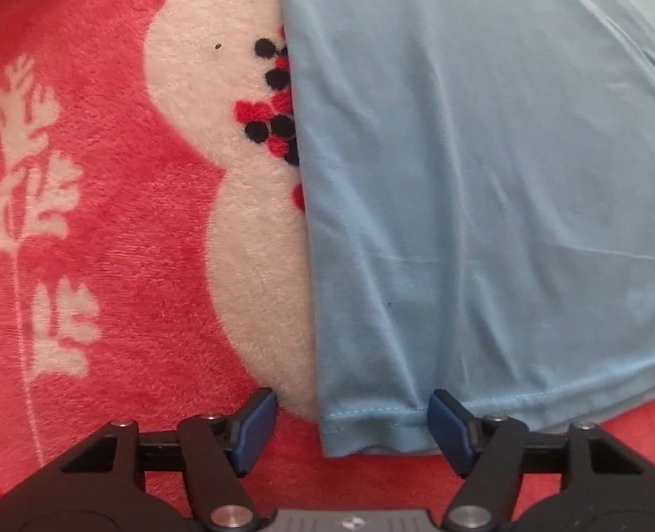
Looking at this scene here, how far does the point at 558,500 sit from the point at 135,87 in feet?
0.64

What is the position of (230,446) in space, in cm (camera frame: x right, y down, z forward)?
(-2.4, 4.3, 8.9)

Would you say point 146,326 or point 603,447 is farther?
point 146,326

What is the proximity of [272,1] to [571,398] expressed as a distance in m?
0.23

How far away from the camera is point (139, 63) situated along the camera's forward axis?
0.15m

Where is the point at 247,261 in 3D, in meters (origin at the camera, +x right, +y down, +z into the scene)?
(-0.029, -0.002, 0.147)

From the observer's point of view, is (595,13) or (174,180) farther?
(595,13)

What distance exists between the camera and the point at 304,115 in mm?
152

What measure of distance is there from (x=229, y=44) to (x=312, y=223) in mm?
91

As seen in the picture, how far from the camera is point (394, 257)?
0.15m

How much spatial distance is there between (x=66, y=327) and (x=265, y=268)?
3.31 inches

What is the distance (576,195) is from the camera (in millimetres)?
163

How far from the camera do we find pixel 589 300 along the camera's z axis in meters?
0.16

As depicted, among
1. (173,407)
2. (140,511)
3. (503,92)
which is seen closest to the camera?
(140,511)

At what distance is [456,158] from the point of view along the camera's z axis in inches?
6.10

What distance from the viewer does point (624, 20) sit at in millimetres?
186

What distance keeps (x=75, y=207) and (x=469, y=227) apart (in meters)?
0.16

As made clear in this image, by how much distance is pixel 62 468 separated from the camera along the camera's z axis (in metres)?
0.07

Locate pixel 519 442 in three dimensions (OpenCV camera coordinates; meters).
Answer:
(0.044, 0.040, 0.079)

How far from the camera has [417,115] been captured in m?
0.16

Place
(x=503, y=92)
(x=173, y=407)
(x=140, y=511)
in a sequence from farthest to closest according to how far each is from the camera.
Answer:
1. (x=503, y=92)
2. (x=173, y=407)
3. (x=140, y=511)

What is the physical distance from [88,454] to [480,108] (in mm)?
188

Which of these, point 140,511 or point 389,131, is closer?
point 140,511
